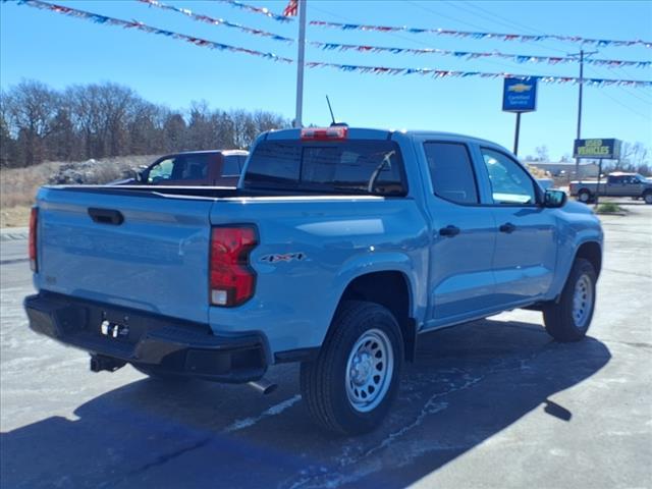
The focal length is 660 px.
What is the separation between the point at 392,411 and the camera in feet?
15.9

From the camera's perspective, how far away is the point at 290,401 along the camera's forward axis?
5020 millimetres

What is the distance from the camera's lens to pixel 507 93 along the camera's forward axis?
27359mm

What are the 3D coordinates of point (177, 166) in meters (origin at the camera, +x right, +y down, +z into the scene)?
(-3.39, -1.78, 15.20)

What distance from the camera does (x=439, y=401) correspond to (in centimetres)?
504

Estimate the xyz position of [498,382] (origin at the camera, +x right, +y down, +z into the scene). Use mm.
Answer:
(1431, 1144, 5504)

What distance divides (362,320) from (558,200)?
2.88 m

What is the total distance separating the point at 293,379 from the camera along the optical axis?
5.59m

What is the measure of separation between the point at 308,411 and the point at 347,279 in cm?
90

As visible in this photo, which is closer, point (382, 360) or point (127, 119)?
point (382, 360)

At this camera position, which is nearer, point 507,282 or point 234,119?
point 507,282

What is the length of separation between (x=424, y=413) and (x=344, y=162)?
1972mm

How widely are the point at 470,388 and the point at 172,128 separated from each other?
58043mm

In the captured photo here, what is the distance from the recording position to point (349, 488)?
3.65 metres

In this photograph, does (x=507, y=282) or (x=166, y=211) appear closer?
(x=166, y=211)

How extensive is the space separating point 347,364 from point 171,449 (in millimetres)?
1225

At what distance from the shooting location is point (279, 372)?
5770 mm

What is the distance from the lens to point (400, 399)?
507 centimetres

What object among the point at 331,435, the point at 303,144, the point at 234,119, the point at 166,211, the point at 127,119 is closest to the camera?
the point at 166,211

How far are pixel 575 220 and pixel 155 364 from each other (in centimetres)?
459

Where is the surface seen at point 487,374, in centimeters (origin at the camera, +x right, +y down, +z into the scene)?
(139, 112, 573)

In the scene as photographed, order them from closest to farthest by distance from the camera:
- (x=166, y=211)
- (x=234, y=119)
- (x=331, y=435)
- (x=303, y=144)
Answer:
(x=166, y=211), (x=331, y=435), (x=303, y=144), (x=234, y=119)

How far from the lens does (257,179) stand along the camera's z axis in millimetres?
5656
